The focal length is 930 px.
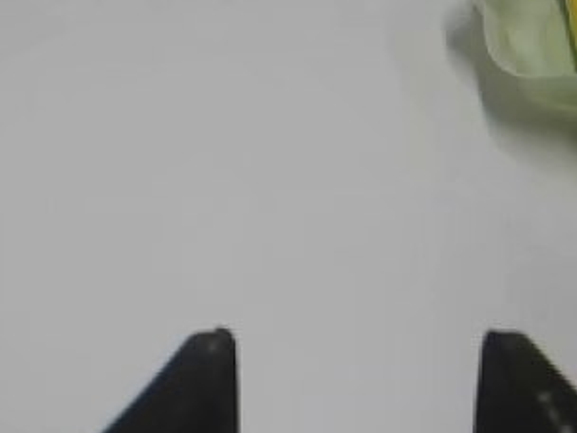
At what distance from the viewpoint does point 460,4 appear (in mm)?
553

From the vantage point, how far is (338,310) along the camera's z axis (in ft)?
1.361

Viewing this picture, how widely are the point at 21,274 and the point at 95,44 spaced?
6.27 inches

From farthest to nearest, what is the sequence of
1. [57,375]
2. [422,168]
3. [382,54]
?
1. [382,54]
2. [422,168]
3. [57,375]

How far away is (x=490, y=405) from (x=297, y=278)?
318mm

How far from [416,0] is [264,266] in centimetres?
21.6

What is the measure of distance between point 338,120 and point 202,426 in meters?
0.402

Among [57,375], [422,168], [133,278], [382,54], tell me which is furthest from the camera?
[382,54]

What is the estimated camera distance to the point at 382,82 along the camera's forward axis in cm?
50.9

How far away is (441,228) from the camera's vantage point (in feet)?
1.455

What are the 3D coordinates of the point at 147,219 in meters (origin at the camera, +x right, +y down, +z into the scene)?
(-0.067, 0.001, 0.448)

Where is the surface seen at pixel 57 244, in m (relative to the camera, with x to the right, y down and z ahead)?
(-0.106, 0.012, 0.439)

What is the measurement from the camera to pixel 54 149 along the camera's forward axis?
1.567ft

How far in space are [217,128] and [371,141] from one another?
3.17 inches

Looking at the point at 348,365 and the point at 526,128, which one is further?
the point at 526,128

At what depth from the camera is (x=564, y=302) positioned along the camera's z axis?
1.367ft

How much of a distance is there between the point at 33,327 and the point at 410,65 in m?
0.245

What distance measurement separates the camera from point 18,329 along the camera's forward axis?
16.15 inches

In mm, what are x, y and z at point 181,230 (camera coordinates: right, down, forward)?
(-50, 6, 444)

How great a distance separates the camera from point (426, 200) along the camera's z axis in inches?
17.89

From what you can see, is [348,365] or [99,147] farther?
[99,147]

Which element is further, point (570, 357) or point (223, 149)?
point (223, 149)

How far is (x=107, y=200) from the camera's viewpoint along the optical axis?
0.456 m
